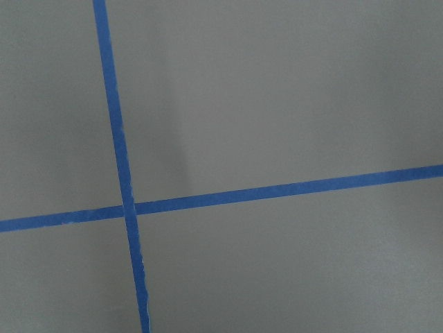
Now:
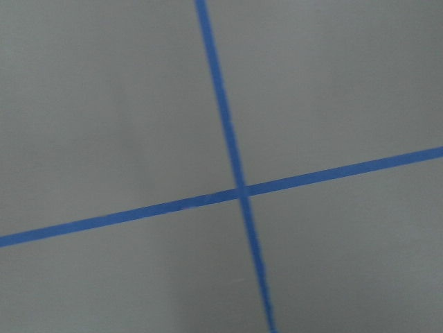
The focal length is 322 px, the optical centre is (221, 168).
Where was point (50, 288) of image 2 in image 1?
out of view
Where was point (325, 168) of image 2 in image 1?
[224, 192]
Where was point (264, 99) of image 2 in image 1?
[161, 108]
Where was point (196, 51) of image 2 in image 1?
[87, 47]
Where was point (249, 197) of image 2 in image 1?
[136, 216]
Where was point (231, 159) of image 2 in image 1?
[119, 172]
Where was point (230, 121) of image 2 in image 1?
[121, 129]
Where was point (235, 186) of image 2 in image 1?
[121, 203]
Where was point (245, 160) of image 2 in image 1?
[134, 174]
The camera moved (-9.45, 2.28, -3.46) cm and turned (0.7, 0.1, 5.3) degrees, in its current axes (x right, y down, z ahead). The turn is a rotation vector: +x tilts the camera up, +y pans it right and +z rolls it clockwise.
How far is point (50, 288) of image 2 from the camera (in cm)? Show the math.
Match in image 1: out of view, so can't triangulate
Depth by eye ~ 30.9 cm
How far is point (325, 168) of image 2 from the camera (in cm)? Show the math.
Match in image 1: (224, 192)
Lens distortion: small
Corrected for the turn = (224, 192) rotated by (-0.7, -0.1, -5.3) degrees = (226, 196)
Shift in x = 226 - 325 = -99 px
Pixels from centre = 226 - 221 = 5 px
Depth = (focal length * move right - pixels from centre * move ahead) / shift = (322 * (-9.45) - 5 * (-3.46)) / (-99) = (-3042.9 - (-17.3)) / (-99) = -3025.6 / (-99) = 30.6 cm
